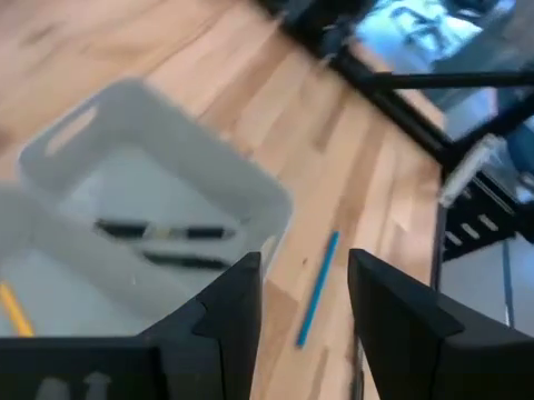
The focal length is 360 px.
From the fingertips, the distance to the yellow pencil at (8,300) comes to 25.2cm.
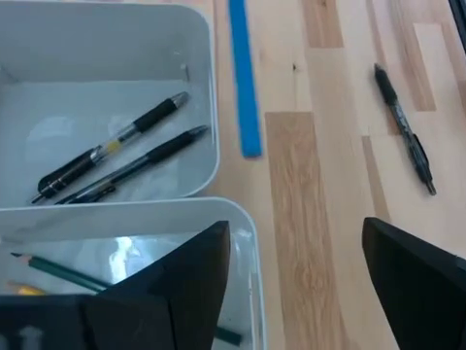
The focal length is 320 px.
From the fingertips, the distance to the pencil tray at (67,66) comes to 25.4cm.
